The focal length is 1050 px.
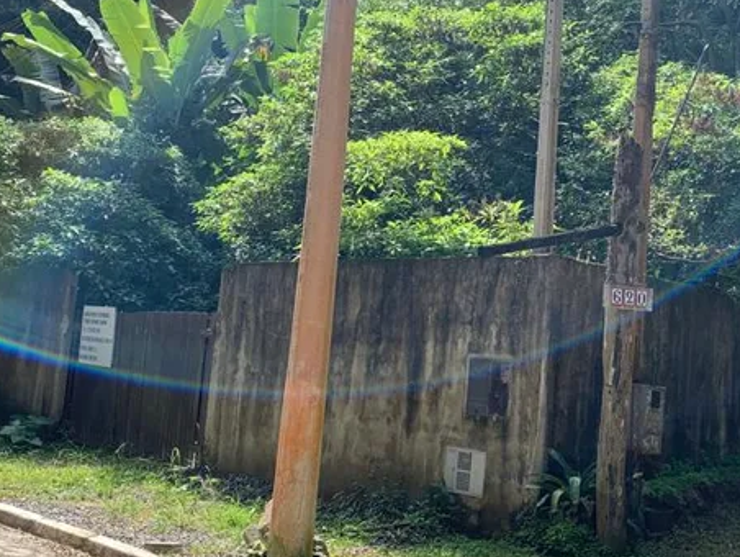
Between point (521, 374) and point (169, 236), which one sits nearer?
point (521, 374)

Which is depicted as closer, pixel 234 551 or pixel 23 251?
pixel 234 551

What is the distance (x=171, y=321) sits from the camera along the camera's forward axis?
12.2 meters

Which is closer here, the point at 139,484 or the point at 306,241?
the point at 306,241

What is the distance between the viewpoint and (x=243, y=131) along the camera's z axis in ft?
47.8

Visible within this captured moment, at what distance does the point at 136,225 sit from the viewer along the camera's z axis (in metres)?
14.5

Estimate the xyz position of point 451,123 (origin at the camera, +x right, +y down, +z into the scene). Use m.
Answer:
(1.13, -2.15, 14.46)

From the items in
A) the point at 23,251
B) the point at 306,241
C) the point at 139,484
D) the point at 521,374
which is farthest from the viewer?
the point at 23,251

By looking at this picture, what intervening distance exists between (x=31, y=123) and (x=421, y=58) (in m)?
5.93

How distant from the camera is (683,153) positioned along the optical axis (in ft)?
40.5

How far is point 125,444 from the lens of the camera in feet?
41.5

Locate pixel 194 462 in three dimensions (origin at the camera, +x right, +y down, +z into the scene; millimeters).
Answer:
(-1818, 1920, 11323)

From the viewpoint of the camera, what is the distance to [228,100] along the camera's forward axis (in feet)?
55.9

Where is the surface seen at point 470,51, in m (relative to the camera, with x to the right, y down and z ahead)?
(1.46, -3.29, 15.06)

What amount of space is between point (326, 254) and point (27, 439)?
315 inches

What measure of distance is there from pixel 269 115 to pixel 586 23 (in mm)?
5933

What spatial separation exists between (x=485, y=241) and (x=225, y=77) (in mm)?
7908

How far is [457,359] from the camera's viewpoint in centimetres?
885

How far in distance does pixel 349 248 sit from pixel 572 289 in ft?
8.77

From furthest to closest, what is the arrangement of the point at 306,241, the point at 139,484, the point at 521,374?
1. the point at 139,484
2. the point at 521,374
3. the point at 306,241

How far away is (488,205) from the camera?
1269 cm

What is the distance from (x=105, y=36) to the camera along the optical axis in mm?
17889

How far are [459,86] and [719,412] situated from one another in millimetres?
6532
